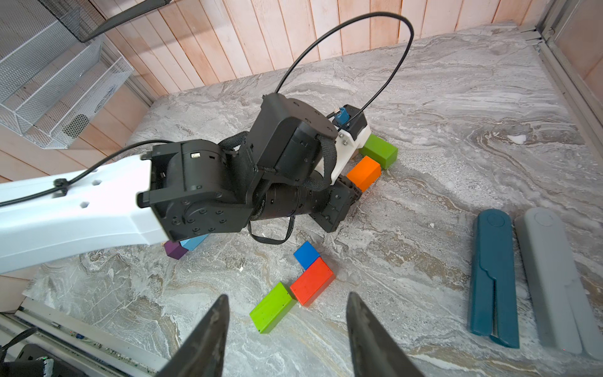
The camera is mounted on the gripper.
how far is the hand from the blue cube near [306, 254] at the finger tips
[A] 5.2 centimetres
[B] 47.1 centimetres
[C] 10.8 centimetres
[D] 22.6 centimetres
D
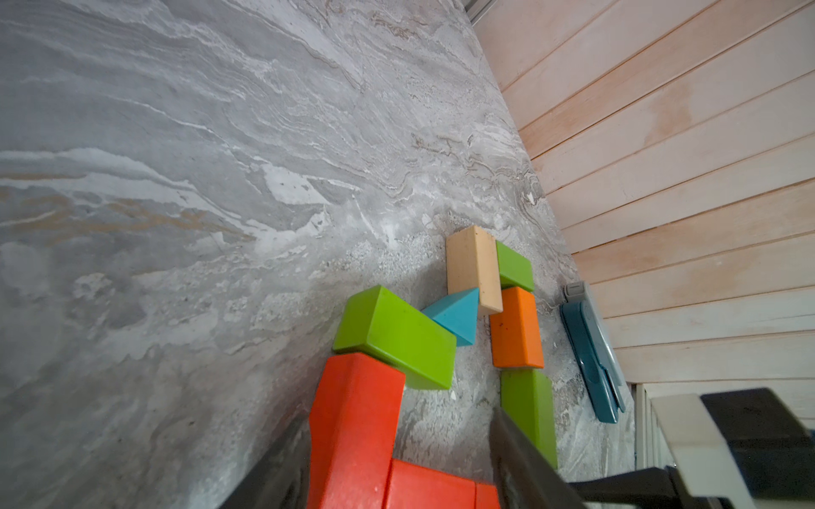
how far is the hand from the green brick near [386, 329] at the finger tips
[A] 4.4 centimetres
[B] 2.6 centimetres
A
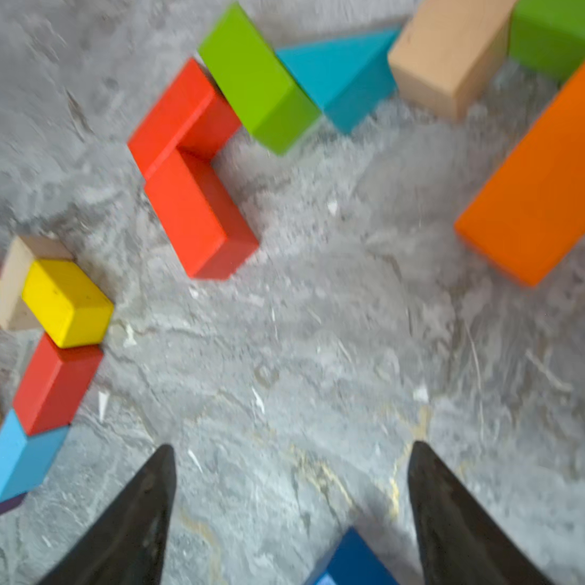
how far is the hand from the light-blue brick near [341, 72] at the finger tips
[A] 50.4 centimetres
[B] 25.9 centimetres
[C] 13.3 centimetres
C
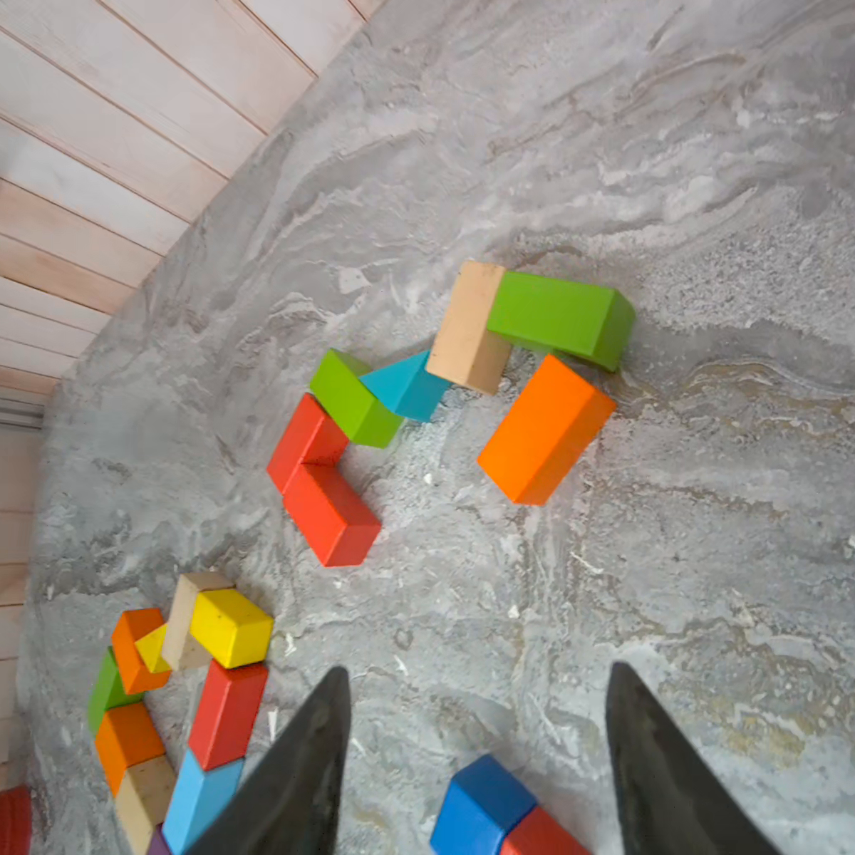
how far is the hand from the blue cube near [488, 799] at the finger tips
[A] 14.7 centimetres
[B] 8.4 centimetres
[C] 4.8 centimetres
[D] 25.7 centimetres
A
